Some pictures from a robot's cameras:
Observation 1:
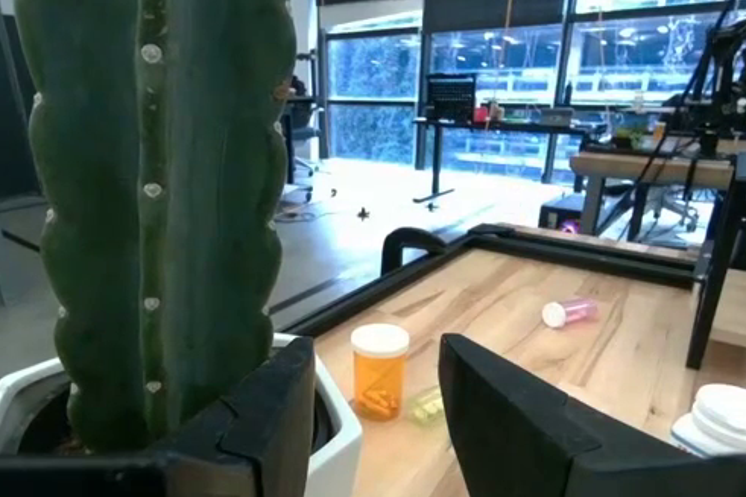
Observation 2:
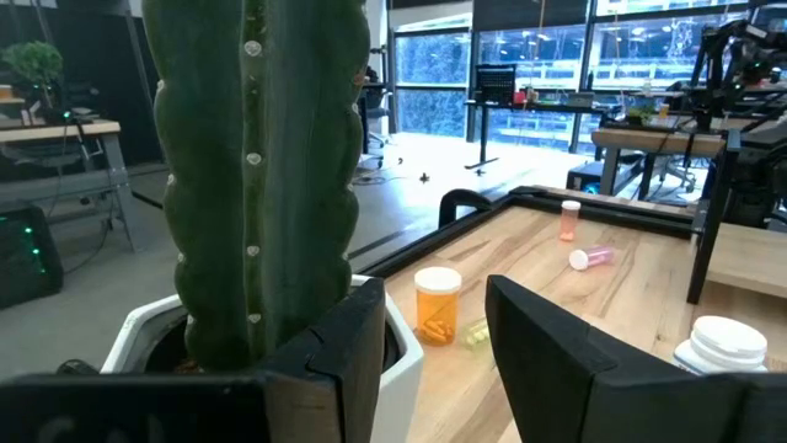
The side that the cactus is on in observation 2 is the left.
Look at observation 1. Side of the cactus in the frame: left.
